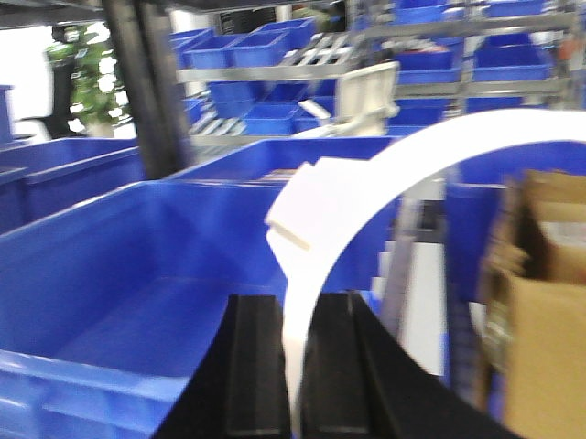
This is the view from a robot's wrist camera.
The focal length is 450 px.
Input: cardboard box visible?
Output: Yes.
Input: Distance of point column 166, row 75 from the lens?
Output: The range from the camera to point column 166, row 75 is 88.5 cm.
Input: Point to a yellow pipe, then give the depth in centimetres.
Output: This photo doesn't show any yellow pipe.
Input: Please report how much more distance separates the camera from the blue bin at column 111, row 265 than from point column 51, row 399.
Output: The depth of the blue bin at column 111, row 265 minus the depth of point column 51, row 399 comes out to 34.7 cm.
